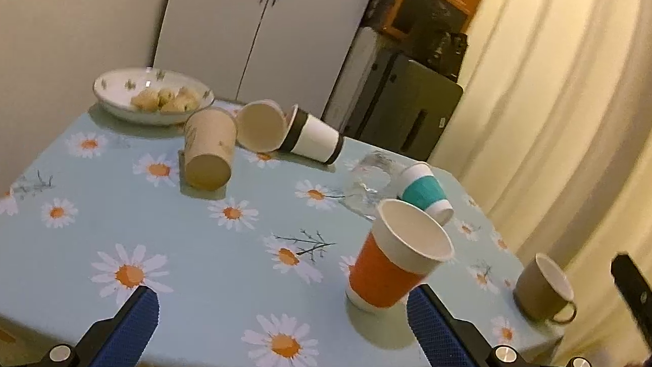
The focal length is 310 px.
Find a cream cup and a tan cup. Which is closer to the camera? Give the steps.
Cream cup: at (261, 125), depth: about 43.6 cm
Tan cup: at (208, 152), depth: about 31.2 cm
Comparison: 31.2 < 43.6
Closer to the camera: tan cup
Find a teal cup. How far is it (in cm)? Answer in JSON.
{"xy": [425, 195], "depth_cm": 42.6}
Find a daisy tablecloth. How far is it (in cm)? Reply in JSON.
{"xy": [183, 259], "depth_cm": 25.6}
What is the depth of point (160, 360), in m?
0.178
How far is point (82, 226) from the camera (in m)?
0.238
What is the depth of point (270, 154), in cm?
46.5
